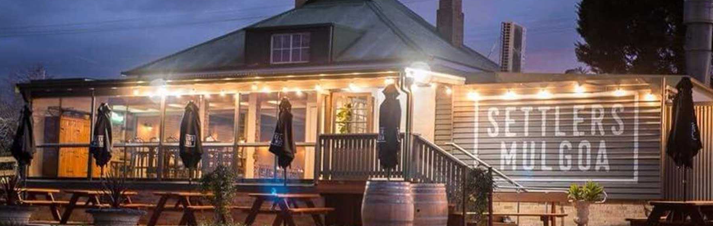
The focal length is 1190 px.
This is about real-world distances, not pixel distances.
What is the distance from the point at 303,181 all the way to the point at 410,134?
2828mm

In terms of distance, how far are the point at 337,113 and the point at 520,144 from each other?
3.66 metres

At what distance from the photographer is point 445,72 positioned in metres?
23.4

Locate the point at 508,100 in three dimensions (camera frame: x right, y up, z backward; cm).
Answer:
(294, 23, -2295)

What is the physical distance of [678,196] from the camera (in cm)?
2128

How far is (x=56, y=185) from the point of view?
25.1m

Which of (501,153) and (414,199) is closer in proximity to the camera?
(414,199)

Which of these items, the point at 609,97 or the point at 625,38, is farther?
the point at 625,38

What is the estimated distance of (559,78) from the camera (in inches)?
879

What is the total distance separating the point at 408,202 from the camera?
1641 cm

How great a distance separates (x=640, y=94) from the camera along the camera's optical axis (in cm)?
2148

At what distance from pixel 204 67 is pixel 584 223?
1557 centimetres

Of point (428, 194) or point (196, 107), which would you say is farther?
point (196, 107)

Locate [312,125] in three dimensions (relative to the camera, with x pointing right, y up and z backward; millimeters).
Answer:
(-891, -264, -24214)

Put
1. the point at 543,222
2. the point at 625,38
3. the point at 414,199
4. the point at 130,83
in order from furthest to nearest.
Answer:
the point at 625,38 → the point at 130,83 → the point at 543,222 → the point at 414,199

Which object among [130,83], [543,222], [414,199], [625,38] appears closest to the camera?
[414,199]

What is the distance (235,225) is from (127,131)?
830cm

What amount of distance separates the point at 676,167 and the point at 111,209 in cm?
1047

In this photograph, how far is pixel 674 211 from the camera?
15.9 metres

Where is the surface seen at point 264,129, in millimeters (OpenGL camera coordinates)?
(-1904, -336, -24693)

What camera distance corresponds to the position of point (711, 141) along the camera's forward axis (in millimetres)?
22148

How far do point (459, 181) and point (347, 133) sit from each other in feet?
13.6

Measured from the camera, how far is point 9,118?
50.0 meters
